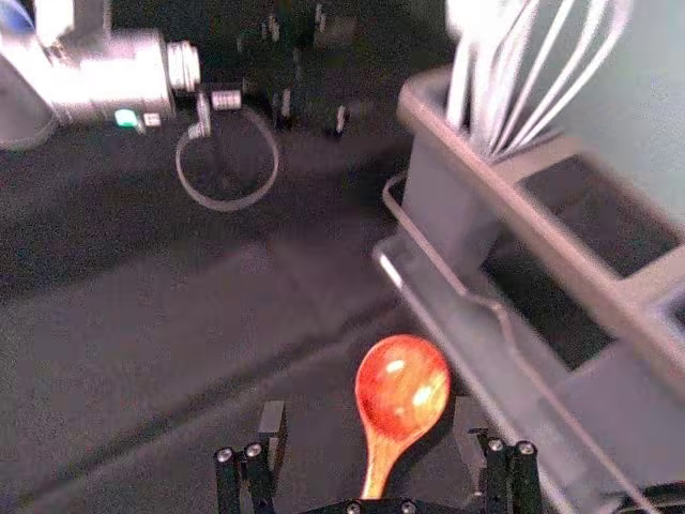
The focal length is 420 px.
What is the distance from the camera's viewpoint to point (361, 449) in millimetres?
281

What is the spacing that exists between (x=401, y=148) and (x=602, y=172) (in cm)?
27.5

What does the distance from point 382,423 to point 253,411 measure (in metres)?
0.09

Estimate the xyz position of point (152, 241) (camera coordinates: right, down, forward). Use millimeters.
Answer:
(-168, -15, 373)

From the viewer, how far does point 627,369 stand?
0.597ft

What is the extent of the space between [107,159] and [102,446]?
0.934 ft

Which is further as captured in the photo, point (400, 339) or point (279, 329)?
point (279, 329)

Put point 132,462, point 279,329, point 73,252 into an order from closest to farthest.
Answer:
1. point 132,462
2. point 279,329
3. point 73,252

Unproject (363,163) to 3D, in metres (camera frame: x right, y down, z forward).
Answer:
(0.023, -0.099, 0.443)

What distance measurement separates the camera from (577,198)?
196 mm

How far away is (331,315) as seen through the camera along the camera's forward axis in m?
0.34

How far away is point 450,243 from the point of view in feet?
0.89

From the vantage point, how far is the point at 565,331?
336 millimetres

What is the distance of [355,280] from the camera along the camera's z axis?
0.36 metres

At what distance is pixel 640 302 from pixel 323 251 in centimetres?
25.1

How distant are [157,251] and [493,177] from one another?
28.9 cm

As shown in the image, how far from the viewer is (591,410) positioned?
8.45 inches

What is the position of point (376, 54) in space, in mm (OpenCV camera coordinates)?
(47, -277, 569)

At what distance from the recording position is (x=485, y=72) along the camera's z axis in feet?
0.66

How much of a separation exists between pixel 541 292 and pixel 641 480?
17.2cm

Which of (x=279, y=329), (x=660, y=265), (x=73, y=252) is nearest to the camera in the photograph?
(x=660, y=265)

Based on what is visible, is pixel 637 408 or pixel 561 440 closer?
pixel 637 408
